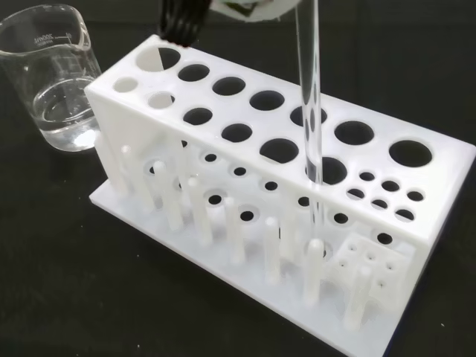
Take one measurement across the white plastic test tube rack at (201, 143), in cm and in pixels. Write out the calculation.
Real size ≈ 13.1 cm
Edge pixels: (212, 273), (297, 85)
Apparent size = sqrt((297 - 212)^2 + (273 - 85)^2) = 206 px
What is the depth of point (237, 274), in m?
0.292
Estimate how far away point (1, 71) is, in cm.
46.7
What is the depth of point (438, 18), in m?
0.470
